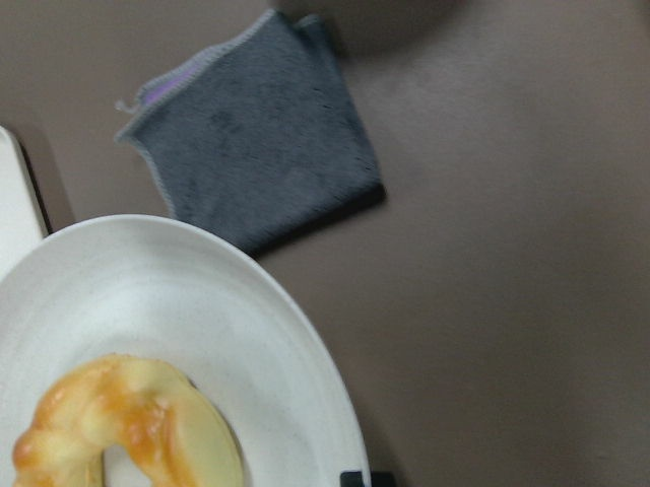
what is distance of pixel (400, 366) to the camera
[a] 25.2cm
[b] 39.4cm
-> [a]
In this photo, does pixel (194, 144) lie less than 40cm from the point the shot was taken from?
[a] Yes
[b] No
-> [a]
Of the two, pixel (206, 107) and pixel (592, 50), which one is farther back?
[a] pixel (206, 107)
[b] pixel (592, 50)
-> [a]
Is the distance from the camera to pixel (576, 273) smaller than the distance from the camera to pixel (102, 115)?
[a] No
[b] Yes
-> [b]
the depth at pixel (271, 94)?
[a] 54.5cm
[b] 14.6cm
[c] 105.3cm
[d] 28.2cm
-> [d]
